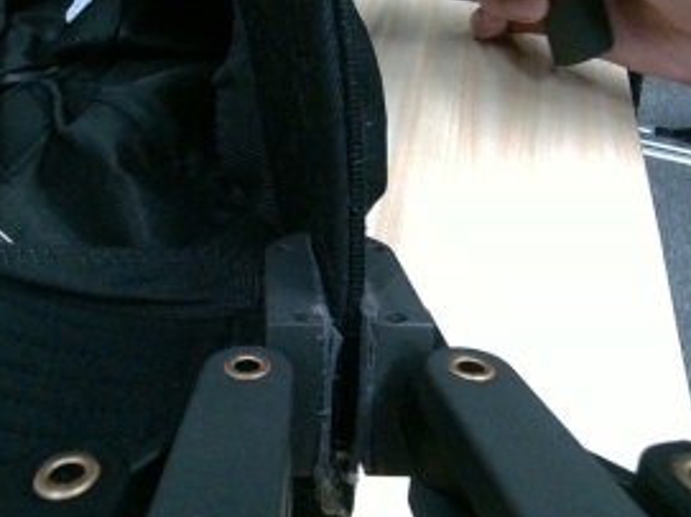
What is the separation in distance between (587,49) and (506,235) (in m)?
0.100

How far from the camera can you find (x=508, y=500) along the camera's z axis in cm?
5.5

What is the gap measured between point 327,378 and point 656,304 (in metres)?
0.170

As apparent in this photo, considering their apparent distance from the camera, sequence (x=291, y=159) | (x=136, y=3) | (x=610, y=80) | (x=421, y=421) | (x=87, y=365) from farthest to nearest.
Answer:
(x=610, y=80)
(x=136, y=3)
(x=87, y=365)
(x=291, y=159)
(x=421, y=421)

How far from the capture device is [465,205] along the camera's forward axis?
0.224m

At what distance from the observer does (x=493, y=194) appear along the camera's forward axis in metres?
0.230

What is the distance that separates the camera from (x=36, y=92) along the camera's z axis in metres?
0.204

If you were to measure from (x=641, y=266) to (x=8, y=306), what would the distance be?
222 mm

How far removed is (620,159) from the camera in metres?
0.253

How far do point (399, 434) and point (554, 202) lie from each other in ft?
0.564

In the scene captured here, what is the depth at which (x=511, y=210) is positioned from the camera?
227mm

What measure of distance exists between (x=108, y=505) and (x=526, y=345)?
0.163 m

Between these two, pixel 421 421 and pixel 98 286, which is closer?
pixel 421 421

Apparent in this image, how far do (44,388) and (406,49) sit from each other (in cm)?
22.4

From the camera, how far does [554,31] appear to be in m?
0.254

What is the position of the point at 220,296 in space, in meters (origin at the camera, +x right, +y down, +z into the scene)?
(-0.041, 0.012, 0.178)

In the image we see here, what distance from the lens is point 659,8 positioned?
0.238 m

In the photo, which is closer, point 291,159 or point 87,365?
point 291,159

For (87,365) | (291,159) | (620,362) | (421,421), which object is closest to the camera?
(421,421)

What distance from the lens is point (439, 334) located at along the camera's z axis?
86 millimetres

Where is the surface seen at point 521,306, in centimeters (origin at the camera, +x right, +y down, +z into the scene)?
(6.0, 1.7, 20.0)

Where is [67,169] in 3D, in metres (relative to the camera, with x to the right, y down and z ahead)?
(-0.100, -0.032, 0.188)

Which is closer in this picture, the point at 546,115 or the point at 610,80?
the point at 546,115
